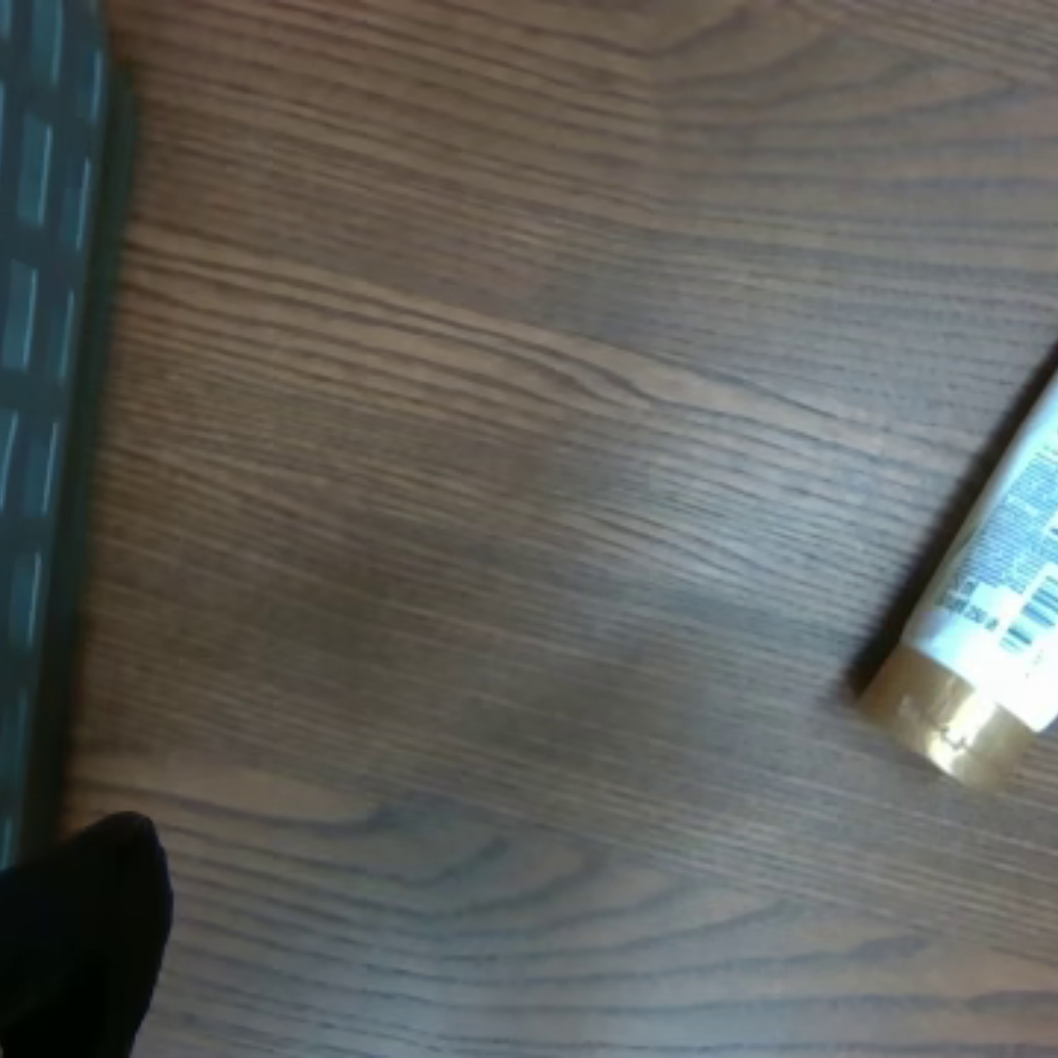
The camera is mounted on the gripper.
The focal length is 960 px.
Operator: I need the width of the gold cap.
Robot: around 1.0 inches
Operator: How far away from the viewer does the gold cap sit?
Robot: around 10.8 inches
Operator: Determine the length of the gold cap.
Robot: around 1.8 inches
